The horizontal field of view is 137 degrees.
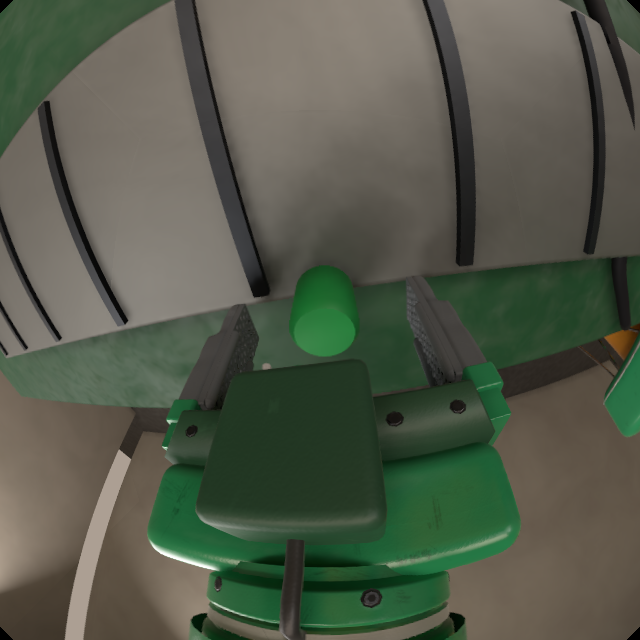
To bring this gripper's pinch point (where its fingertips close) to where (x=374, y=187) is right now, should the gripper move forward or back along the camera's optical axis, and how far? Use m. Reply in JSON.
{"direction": "back", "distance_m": 0.029}

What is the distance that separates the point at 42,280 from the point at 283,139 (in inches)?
10.26

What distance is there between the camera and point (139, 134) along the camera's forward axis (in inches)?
4.11

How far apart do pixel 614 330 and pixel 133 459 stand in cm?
266.5

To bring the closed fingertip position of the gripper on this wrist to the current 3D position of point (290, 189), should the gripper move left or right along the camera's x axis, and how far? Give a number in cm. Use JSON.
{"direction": "left", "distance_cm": 2.0}

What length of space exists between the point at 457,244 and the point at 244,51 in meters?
0.164

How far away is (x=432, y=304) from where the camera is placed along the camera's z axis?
0.383 feet

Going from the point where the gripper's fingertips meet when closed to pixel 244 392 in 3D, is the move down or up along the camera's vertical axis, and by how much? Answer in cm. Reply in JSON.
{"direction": "down", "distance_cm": 2.2}

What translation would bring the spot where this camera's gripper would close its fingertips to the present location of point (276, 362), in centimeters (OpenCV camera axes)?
(-4.7, 4.8, 9.8)

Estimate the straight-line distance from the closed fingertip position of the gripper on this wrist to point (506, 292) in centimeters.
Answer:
17.6

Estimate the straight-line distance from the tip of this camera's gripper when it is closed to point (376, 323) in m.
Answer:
0.083

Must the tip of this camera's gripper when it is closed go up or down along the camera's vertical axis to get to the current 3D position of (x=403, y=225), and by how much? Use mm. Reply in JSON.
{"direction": "up", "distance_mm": 48}

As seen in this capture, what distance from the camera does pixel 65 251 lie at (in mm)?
143

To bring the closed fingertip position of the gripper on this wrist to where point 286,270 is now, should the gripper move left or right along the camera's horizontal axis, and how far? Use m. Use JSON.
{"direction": "left", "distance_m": 0.025}

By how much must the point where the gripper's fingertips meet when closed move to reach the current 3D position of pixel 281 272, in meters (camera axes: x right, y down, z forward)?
(-0.028, -0.023, 0.002)

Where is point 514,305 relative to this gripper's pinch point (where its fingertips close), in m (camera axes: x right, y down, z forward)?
(0.186, -0.008, 0.055)

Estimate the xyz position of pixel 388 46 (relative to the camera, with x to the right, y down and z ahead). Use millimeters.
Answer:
(35, -139, 81)

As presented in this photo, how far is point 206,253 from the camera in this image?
0.152 m

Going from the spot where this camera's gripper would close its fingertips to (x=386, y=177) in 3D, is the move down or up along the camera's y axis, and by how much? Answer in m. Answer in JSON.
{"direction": "up", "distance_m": 0.070}

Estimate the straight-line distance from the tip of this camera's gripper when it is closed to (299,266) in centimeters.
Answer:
3.1
